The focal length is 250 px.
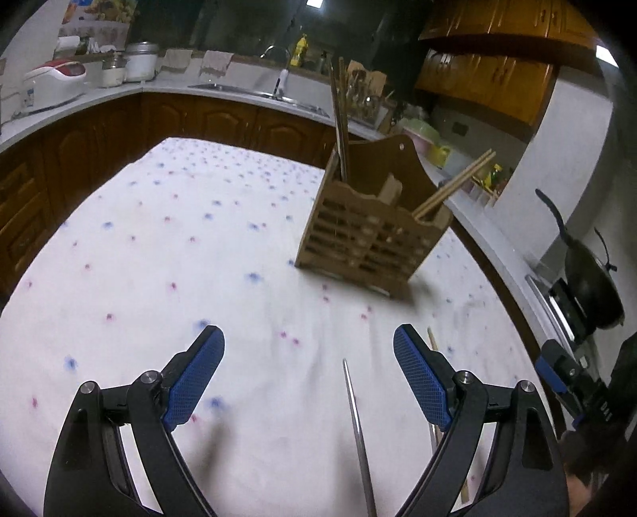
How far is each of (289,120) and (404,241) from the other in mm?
1109

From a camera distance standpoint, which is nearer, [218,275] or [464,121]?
[218,275]

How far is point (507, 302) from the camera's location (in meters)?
0.429

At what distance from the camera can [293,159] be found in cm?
124.7

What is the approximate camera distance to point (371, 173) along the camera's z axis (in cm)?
27.2

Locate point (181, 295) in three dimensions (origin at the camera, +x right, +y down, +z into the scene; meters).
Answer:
(-0.118, 0.032, 0.210)

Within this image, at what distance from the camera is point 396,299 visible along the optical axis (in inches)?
12.22

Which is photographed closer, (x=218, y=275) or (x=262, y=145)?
(x=218, y=275)

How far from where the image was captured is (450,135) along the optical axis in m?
1.384

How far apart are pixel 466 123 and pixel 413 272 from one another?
1655 millimetres

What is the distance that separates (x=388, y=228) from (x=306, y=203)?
20.1cm

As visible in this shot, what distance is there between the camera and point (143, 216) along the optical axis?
10.34 inches

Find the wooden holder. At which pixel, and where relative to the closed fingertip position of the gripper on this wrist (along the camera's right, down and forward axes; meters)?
(370, 230), offset (0.068, -0.067, 0.124)

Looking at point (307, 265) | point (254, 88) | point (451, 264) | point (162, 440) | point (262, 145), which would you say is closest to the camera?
point (162, 440)

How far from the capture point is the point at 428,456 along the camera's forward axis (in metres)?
0.155

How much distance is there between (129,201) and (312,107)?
151.9 centimetres

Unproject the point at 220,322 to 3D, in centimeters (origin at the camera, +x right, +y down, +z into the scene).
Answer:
(-7.7, 5.5, 20.5)

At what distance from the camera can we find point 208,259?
0.254m
